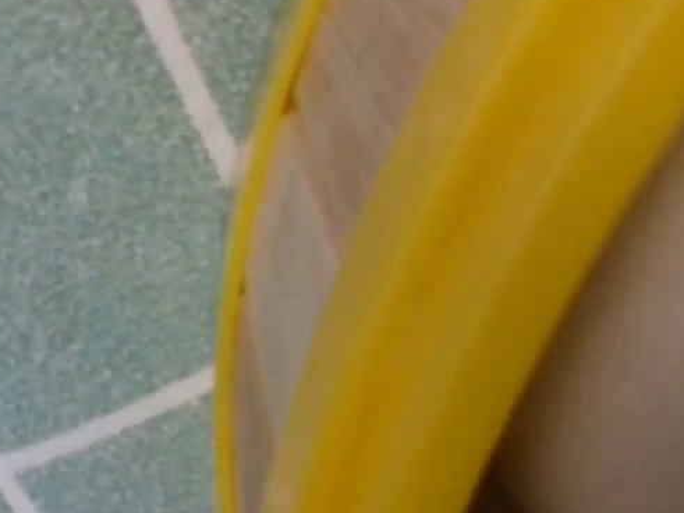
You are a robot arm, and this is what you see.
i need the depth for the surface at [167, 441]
13.9 cm, roughly.
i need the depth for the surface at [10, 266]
12.8 cm, roughly.
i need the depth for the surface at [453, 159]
6.3 cm, roughly.
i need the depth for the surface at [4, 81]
12.0 cm, roughly.
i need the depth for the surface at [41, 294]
13.0 cm, roughly.
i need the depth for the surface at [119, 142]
12.4 cm, roughly.
